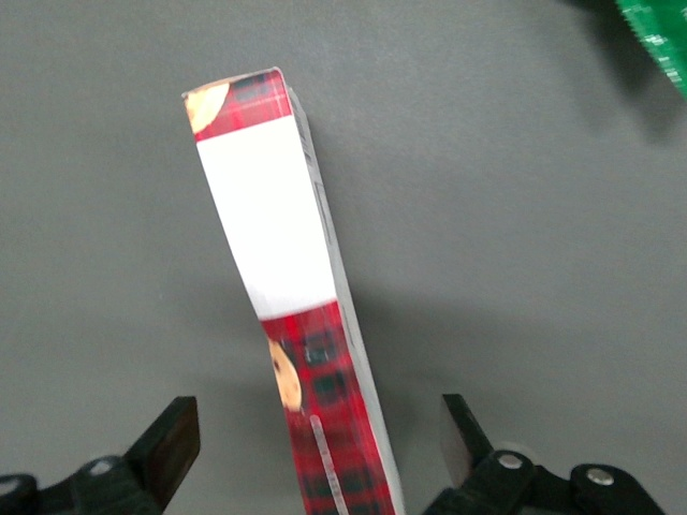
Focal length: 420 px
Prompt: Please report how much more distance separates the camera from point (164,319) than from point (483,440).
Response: Around 5.9 inches.

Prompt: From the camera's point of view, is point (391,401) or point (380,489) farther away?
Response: Point (391,401).

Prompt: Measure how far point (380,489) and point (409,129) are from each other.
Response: Around 7.3 inches.

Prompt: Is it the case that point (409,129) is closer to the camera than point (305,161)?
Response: No.

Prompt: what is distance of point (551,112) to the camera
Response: Around 9.1 inches.

